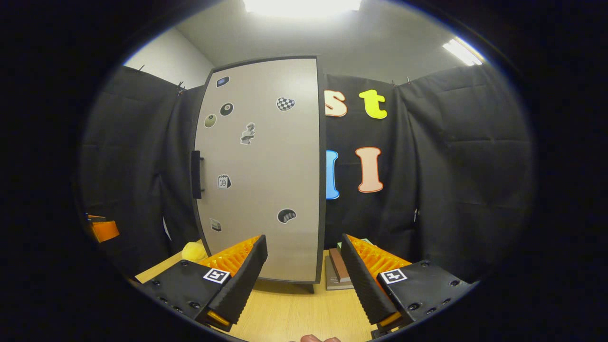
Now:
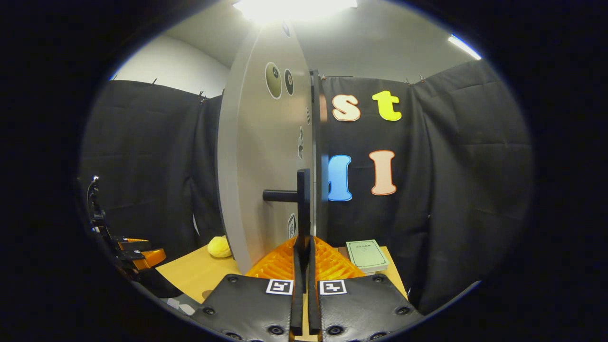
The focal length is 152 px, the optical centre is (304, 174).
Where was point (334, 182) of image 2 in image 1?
hidden
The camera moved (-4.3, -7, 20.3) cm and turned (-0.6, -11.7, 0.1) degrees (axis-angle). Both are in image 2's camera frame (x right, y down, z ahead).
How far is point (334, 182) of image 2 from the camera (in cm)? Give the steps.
Match in image 1: hidden, so can't triangulate
Depth ≈ 89.9 cm
